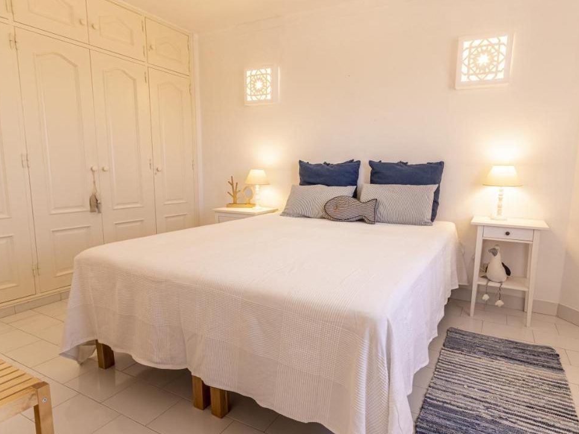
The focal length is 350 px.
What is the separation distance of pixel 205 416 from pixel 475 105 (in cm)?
282

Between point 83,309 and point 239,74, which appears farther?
point 239,74

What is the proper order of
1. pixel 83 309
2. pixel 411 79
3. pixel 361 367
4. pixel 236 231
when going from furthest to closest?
pixel 411 79, pixel 236 231, pixel 83 309, pixel 361 367

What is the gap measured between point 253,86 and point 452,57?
2.00m

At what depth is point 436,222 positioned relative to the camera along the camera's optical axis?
2810 millimetres

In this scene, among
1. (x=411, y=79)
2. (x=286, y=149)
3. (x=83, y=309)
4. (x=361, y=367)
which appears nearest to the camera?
(x=361, y=367)

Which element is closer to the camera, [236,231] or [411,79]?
[236,231]

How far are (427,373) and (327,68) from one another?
2740mm

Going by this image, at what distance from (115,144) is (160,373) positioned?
231 cm

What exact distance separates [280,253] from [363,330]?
779mm

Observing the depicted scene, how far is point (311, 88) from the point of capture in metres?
3.47

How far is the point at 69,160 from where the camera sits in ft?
10.3

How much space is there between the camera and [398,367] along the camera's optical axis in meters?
1.09

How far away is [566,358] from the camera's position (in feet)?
6.46

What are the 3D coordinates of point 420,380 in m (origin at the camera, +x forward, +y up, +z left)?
(1.82, -0.87, -0.70)

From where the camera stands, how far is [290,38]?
3.53 meters

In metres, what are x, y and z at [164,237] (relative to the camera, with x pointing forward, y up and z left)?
(2.20, -0.12, 0.74)

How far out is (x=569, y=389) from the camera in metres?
1.68

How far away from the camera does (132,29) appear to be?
350 cm

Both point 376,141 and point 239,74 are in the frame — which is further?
point 239,74

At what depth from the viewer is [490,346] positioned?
2128mm

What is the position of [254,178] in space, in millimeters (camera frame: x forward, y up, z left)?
(3660, 398, 342)

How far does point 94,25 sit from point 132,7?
0.45 metres
